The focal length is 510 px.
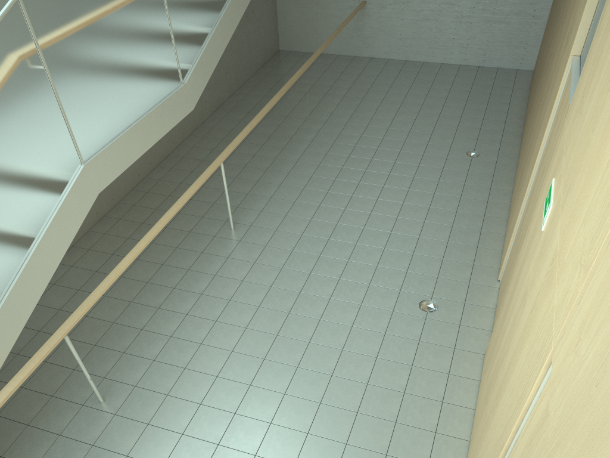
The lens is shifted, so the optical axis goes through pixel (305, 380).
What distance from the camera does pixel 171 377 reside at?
14.8 ft

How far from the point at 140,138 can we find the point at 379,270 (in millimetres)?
2596

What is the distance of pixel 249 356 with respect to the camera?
15.3 feet

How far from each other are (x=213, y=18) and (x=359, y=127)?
3228 mm

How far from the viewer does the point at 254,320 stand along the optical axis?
4953 millimetres

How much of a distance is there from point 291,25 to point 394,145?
4.29 metres

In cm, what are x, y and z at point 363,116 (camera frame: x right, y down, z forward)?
(89, -406, 780)

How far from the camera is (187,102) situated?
4.70 m

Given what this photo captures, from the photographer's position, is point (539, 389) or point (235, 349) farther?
point (235, 349)

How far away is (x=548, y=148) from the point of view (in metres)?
3.78

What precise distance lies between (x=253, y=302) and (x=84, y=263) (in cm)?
208

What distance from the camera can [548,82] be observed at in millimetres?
4942

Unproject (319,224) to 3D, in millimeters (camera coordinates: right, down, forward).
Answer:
(172, -1839, 5967)

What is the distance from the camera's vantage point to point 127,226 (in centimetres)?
609

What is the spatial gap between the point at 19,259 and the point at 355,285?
3.07 m

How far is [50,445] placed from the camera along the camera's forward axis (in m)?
4.10

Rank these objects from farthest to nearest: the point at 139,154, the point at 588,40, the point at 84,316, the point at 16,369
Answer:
the point at 84,316, the point at 16,369, the point at 139,154, the point at 588,40

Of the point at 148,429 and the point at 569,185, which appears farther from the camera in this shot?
the point at 148,429

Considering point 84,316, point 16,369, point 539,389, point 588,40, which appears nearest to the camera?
point 539,389

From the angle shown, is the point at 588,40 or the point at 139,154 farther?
the point at 139,154

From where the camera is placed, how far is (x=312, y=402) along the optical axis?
4.28m

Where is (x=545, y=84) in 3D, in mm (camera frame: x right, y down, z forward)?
(2503, -3082, 5270)

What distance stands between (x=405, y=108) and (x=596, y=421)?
8090 mm
